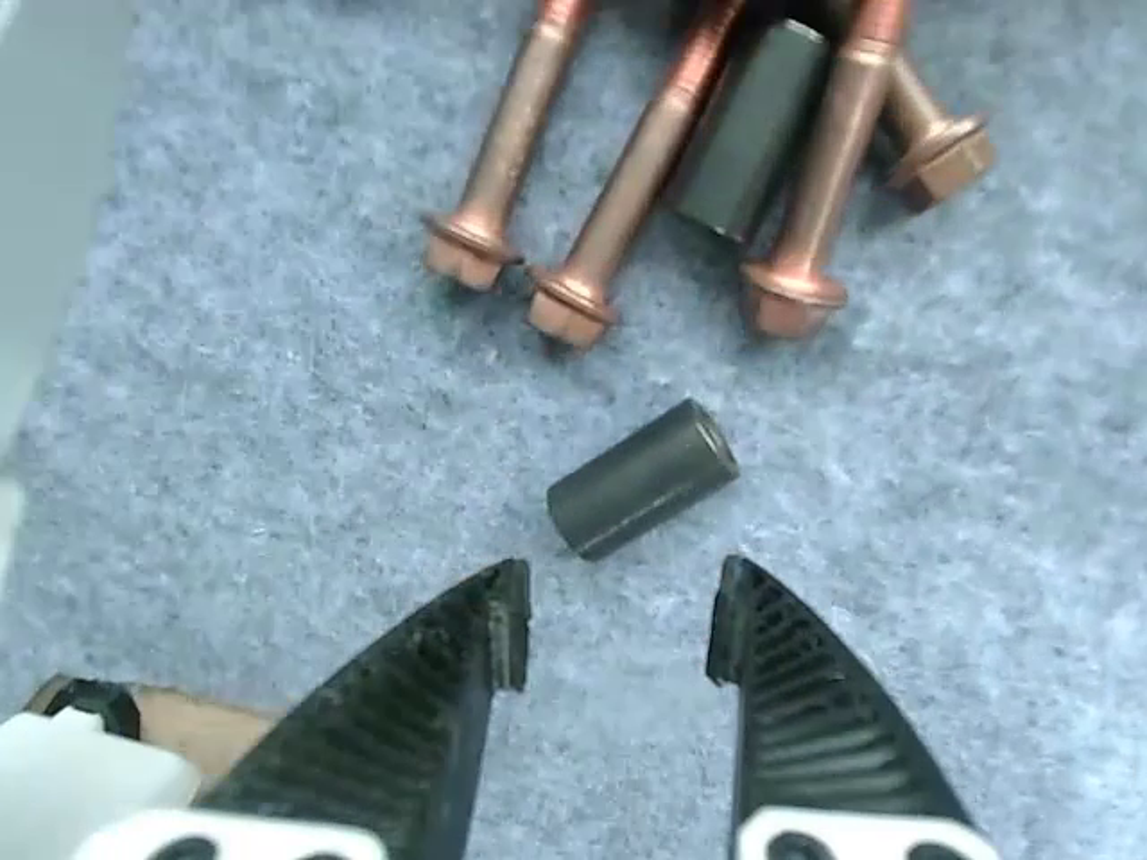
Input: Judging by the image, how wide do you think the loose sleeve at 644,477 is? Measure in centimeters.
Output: Roughly 1.7 cm.
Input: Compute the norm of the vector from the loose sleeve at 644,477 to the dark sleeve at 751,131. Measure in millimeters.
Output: About 62 mm.
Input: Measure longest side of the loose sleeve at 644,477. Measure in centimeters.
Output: 3.6 cm.
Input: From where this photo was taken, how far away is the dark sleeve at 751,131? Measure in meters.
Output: Estimated at 0.132 m.
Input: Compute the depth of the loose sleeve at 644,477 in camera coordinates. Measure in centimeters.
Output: About 15.0 cm.
